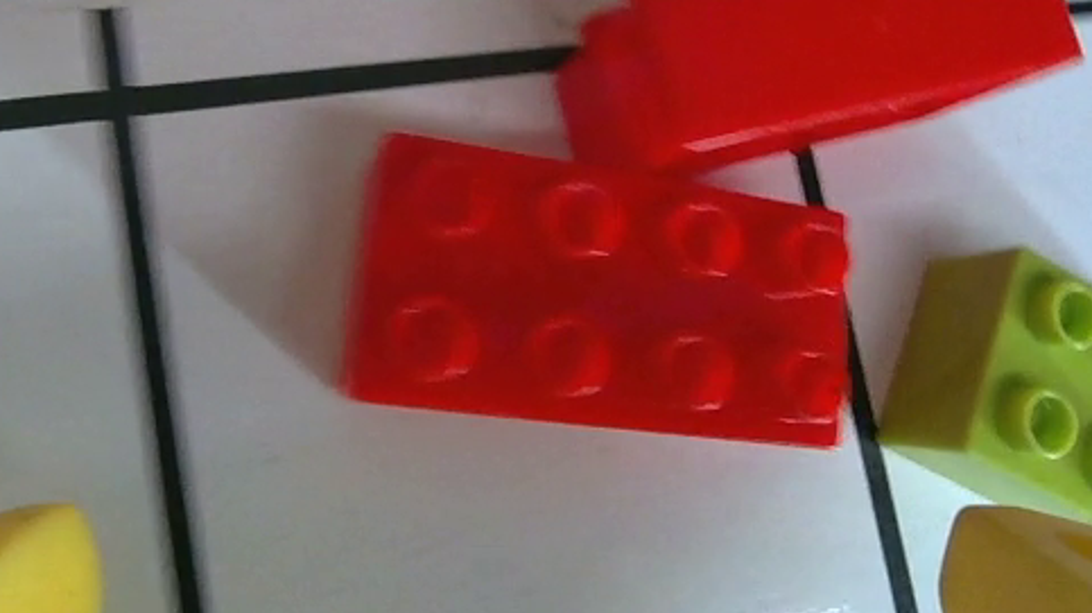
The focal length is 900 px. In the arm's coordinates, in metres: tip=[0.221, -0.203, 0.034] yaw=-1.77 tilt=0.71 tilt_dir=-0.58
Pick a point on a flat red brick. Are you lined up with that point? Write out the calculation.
Flat red brick: pixel (602, 292)
Going straight down, the gripper lands at: (454, 518)
Offset right in the picture ≈ 0.012 m
Offset up in the picture ≈ 0.028 m
Picture right, in the arm's axes = (cos(yaw), sin(yaw)) = (cos(-1.77), sin(-1.77)) = (-0.198, -0.980)
Picture up, in the arm's axes = (-sin(yaw), cos(yaw)) = (0.980, -0.198)
Move = offset right × picture right + offset up × picture up = 0.012 × (-0.198, -0.980) + 0.028 × (0.980, -0.198) = (0.025, -0.017) m
New position = tip + move = (0.221, -0.203) + (0.025, -0.017) = (0.246, -0.220) m
Distance to move = √(0.025² + (-0.017)²) = 0.030 m
Lined up (within 0.02 m)? 0.030 ≥ 0.02, so no
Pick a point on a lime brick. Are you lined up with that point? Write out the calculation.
Lime brick: pixel (1075, 387)
Going straight down, the gripper lands at: (454, 518)
Offset right in the picture ≈ 0.085 m
Offset up in the picture ≈ 0.017 m
Picture right, in the arm's axes = (cos(yaw), sin(yaw)) = (cos(-1.77), sin(-1.77)) = (-0.198, -0.980)
Picture up, in the arm's axes = (-sin(yaw), cos(yaw)) = (0.980, -0.198)
Move = offset right × picture right + offset up × picture up = 0.085 × (-0.198, -0.980) + 0.017 × (0.980, -0.198) = (0.000, -0.087) m
New position = tip + move = (0.221, -0.203) + (0.000, -0.087) = (0.221, -0.290) m
Distance to move = √(0.000² + (-0.087)²) = 0.087 m
Lined up (within 0.02 m)? 0.087 ≥ 0.02, so no
